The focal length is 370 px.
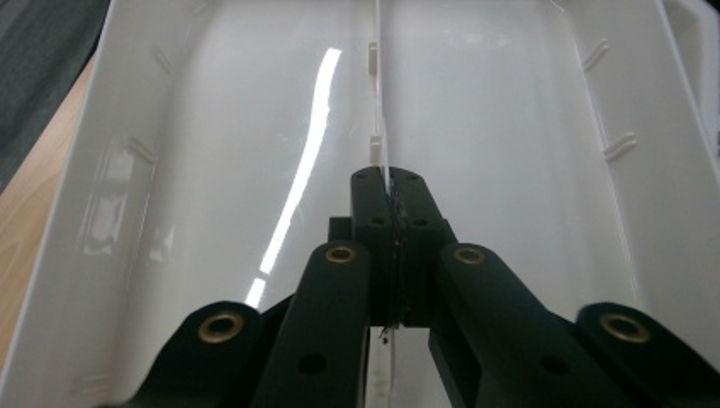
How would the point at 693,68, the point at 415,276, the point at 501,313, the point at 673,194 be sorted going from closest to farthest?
the point at 501,313, the point at 415,276, the point at 673,194, the point at 693,68

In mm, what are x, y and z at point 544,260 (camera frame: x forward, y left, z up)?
(177, -89, -27)

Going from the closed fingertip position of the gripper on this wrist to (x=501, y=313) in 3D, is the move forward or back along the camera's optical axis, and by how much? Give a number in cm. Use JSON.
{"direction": "back", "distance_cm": 4.8}

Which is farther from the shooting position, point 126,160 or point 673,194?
point 126,160

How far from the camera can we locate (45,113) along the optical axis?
1.09 meters

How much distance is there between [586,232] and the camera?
0.590ft

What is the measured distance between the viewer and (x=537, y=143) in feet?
0.64

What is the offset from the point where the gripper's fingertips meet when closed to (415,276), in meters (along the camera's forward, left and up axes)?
(-0.023, -0.003, -0.015)

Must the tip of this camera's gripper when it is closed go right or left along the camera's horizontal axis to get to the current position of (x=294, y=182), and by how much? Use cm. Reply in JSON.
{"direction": "left", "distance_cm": 4.4}

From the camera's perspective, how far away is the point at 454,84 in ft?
0.68

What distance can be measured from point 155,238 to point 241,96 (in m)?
0.09

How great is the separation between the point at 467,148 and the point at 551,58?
0.249ft

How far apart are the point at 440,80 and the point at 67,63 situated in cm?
140.5

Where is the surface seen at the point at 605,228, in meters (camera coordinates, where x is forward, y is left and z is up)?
(0.180, -0.120, -0.012)

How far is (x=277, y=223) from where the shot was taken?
18.6 centimetres

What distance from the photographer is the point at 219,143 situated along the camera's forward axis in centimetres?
19.9

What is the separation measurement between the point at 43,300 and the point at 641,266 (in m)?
0.24

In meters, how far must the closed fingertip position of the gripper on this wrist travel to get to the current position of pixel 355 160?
0.09

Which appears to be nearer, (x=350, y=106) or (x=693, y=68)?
(x=350, y=106)

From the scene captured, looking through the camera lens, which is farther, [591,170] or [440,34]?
[440,34]

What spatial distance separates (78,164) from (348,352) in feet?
0.47

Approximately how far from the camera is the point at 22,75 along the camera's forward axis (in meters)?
1.15

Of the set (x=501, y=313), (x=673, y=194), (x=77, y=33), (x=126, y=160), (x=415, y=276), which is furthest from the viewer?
(x=77, y=33)

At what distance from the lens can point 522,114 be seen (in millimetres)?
200

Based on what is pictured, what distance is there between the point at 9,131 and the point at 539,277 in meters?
1.46

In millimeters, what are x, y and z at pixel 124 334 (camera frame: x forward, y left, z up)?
(168, 108, -59)

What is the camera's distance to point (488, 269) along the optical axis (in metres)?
0.08
